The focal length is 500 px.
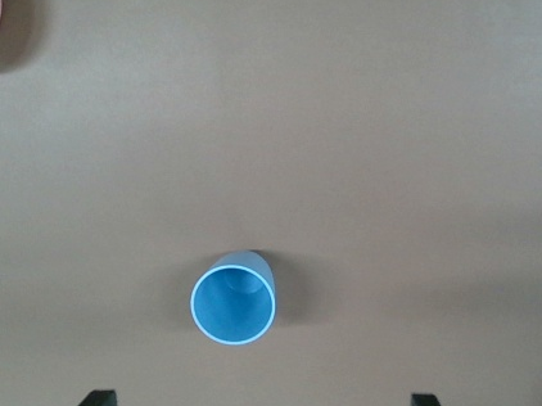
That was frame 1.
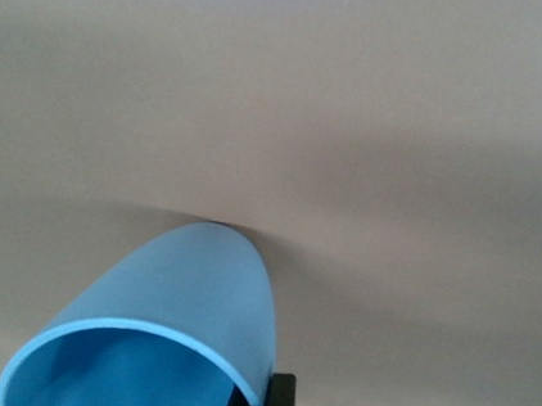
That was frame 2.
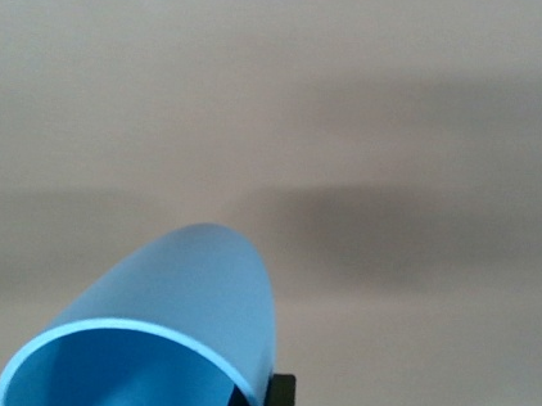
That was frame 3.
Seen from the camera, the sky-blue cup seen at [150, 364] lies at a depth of 21 centimeters.
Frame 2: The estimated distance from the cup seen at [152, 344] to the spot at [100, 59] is 12 centimeters.
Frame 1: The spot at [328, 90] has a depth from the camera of 52 centimeters.
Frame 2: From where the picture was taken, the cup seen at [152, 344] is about 21 centimeters away.
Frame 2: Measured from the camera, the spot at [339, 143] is 21 centimeters away.
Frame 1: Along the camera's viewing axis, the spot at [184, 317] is 58 centimeters out.
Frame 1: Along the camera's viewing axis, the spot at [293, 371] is 58 centimeters out.
